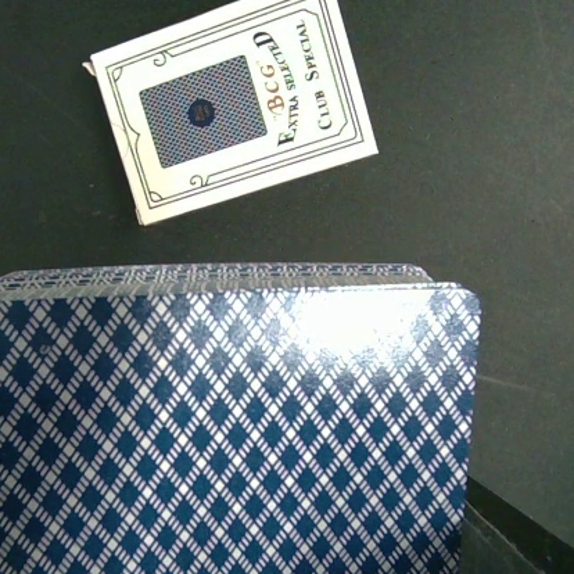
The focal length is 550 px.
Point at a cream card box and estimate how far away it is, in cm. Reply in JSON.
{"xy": [235, 97], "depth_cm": 19.1}
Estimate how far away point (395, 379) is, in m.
0.075
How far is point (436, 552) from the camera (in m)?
0.081
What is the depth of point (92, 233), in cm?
22.6
